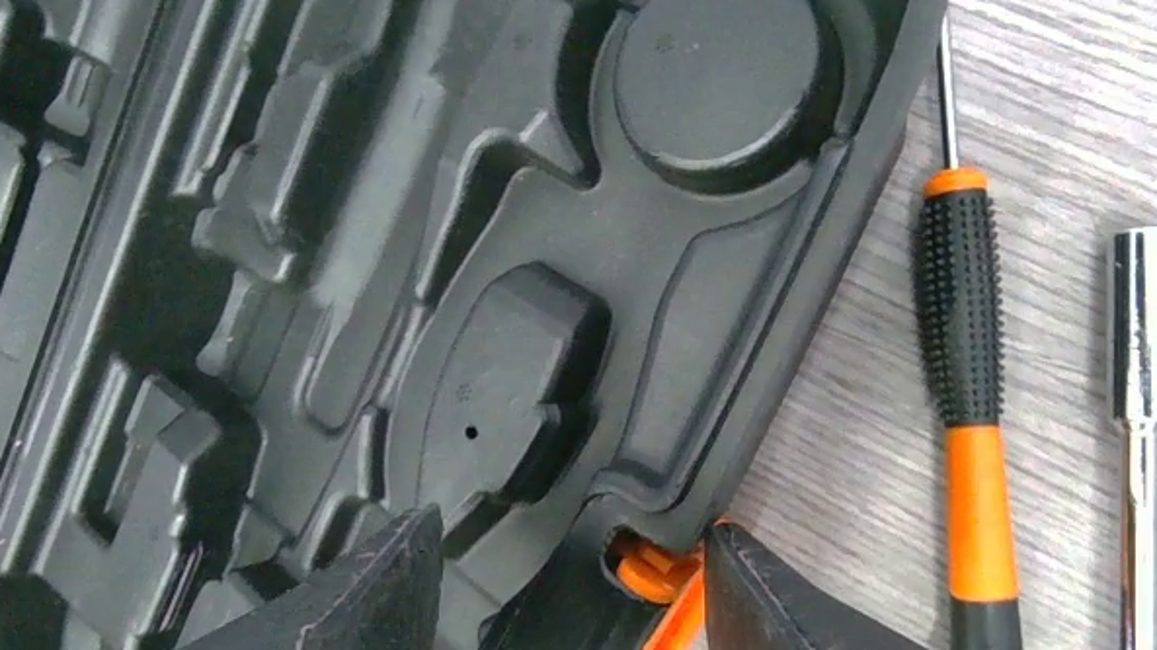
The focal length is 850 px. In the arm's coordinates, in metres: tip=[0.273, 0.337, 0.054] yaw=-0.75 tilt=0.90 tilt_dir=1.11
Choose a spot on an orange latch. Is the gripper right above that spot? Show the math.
Orange latch: pixel (658, 574)
Where the gripper would land: (568, 535)
Offset right in the picture: about 0.019 m
Offset up in the picture: about -0.004 m
Picture right, in the arm's axes = (cos(yaw), sin(yaw)) = (cos(-0.75), sin(-0.75)) = (0.732, -0.682)
Picture up, in the arm's axes = (-sin(yaw), cos(yaw)) = (0.682, 0.732)
Move = offset right * picture right + offset up * picture up = 0.019 * (0.732, -0.682) + (-0.004) * (0.682, 0.732) = (0.011, -0.016) m
Target = tip + move = (0.273, 0.337) + (0.011, -0.016) = (0.284, 0.321) m
Length of the move = sqrt(0.011^2 + (-0.016)^2) = 0.019 m
Lined up (within 0.02 m)? 0.019 < 0.02, so yes
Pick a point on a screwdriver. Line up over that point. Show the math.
Screwdriver: pixel (957, 262)
Where the gripper would land: (568, 535)
Offset right in the picture: about 0.065 m
Offset up in the picture: about 0.049 m
Picture right, in the arm's axes = (cos(yaw), sin(yaw)) = (cos(-0.75), sin(-0.75)) = (0.732, -0.682)
Picture up, in the arm's axes = (-sin(yaw), cos(yaw)) = (0.682, 0.732)
Move = offset right * picture right + offset up * picture up = 0.065 * (0.732, -0.682) + 0.049 * (0.682, 0.732) = (0.081, -0.008) m
Target = tip + move = (0.273, 0.337) + (0.081, -0.008) = (0.354, 0.329) m
Length of the move = sqrt(0.081^2 + (-0.008)^2) = 0.081 m
Already lined up (within 0.02 m)? 0.081 >= 0.02, so no
